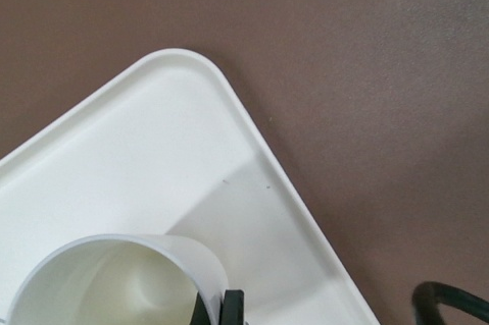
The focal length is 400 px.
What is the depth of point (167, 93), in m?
0.22
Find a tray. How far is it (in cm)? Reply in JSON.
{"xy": [160, 153], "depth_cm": 21.9}
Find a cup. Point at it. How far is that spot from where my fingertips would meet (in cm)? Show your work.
Where the fingertips would meet: pixel (220, 311), depth ~ 16.4 cm
Cup: pixel (111, 288), depth ~ 19.0 cm
Forward = object depth - fingertip depth = 19.0 - 16.4 = 2.6 cm
Right of the fingertips ~ -5.4 cm
Down from the fingertips ~ -0.1 cm
Distance = sqrt(forward**2 + right**2 + down**2) = sqrt(2.6**2 + (-5.4)**2 + (-0.1)**2) = 6.0 cm
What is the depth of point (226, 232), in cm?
21.5
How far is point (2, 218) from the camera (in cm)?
23.6
